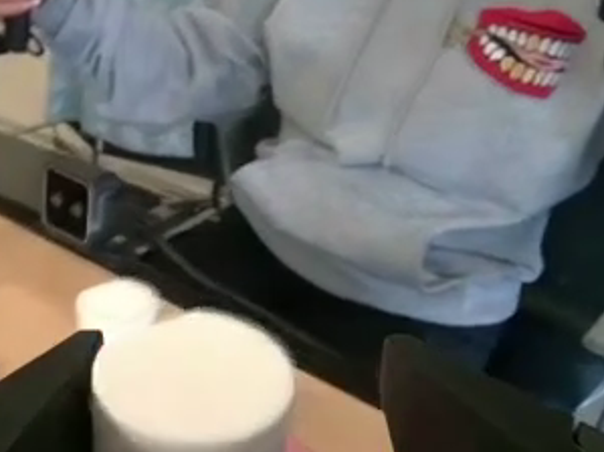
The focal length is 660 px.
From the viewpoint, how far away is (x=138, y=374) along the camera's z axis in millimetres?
88

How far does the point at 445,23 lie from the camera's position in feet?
2.02

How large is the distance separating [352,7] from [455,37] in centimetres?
11.0

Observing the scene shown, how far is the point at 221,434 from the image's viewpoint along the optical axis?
81 millimetres

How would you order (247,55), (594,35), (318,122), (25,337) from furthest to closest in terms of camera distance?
(247,55) > (318,122) > (594,35) > (25,337)

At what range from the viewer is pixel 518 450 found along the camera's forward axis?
7.3 centimetres

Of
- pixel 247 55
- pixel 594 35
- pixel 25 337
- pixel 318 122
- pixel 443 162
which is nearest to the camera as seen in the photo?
pixel 25 337

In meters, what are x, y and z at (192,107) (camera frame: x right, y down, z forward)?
(-0.146, -0.156, 0.864)

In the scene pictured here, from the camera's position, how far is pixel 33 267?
38.6 centimetres

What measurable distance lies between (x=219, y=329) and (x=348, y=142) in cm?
58.9

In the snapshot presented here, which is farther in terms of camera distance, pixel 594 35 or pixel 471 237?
pixel 471 237

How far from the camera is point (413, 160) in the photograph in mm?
643

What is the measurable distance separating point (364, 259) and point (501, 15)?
0.24 m

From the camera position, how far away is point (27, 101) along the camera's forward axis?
2.83 m

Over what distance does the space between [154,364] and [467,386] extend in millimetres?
42

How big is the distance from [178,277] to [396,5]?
373mm

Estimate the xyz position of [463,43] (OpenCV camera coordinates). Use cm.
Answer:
(13.6, -15.8, 61.0)

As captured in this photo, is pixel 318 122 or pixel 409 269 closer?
pixel 409 269

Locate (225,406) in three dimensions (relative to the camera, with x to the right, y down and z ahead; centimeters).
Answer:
(-1.0, 2.4, 8.6)

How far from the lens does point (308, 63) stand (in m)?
0.70

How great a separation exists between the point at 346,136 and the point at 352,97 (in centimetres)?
3.8

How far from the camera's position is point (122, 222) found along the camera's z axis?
0.41 metres

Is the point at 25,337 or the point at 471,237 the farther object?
the point at 471,237
